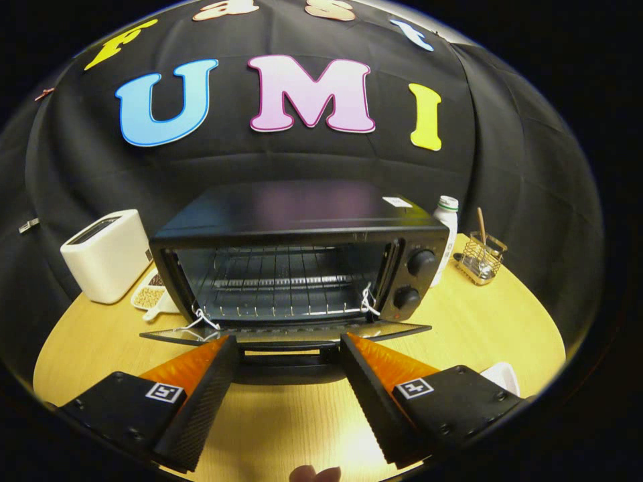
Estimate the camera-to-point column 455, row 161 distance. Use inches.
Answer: Around 27.8 inches.
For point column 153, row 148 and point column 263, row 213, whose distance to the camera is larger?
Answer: Point column 153, row 148.
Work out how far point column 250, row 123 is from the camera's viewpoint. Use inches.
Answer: Around 18.8 inches.
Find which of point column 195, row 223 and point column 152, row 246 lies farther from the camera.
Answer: Point column 195, row 223.
